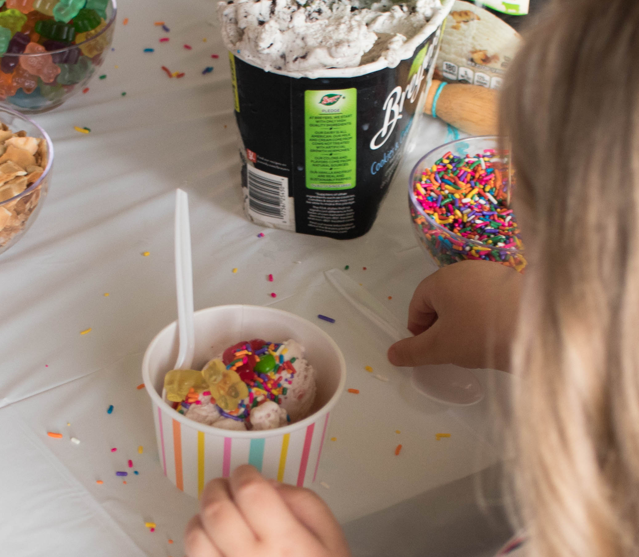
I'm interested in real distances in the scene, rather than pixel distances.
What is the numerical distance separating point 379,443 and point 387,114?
0.26 m

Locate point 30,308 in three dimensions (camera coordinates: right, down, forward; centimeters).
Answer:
(-21, 2, 86)

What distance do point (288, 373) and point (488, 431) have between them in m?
0.16

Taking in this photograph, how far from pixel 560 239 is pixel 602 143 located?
1.9 inches

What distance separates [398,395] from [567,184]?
1.09ft

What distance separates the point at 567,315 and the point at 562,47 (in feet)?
0.41

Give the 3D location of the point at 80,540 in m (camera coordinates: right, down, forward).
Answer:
(-0.15, 0.16, 0.70)

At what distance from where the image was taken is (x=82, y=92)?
1.07 m

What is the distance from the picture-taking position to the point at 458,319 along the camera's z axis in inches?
31.1

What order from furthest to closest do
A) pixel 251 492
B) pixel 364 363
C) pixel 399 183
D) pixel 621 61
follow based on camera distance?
pixel 399 183, pixel 364 363, pixel 251 492, pixel 621 61

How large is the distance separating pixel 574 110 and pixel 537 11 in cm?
55

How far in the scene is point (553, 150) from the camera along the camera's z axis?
20.2 inches

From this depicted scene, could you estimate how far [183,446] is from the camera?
0.69 meters

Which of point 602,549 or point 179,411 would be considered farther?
point 179,411

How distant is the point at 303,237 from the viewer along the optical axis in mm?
925

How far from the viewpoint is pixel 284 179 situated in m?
0.89

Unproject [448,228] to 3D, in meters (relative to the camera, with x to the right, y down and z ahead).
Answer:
(0.10, -0.04, 0.85)

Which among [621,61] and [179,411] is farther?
[179,411]

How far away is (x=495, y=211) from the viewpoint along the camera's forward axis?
0.88 m

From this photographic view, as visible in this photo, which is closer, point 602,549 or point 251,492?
point 602,549

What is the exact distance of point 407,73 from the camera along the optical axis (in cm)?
87

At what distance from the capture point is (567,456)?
509mm

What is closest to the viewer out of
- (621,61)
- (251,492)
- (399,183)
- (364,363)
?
(621,61)
